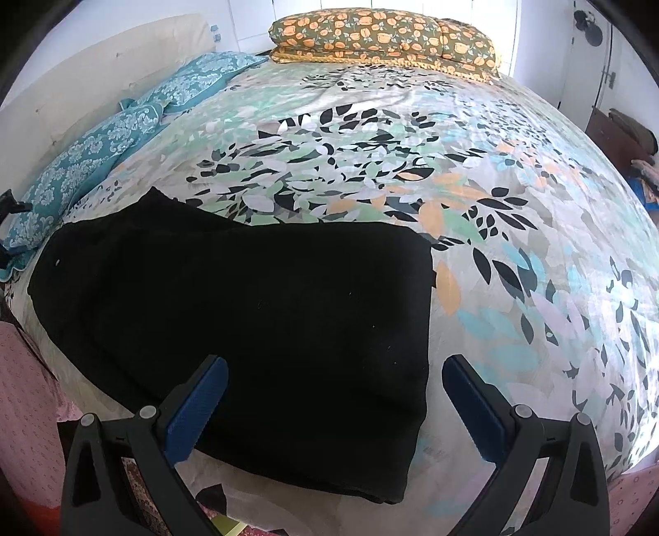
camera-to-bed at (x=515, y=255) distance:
19.7 cm.
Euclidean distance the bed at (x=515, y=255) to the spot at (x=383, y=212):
13.8 cm.
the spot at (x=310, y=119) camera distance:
40.5 cm.
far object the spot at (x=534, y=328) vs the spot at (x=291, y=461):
The spot at (x=534, y=328).
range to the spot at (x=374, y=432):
12.1 cm.
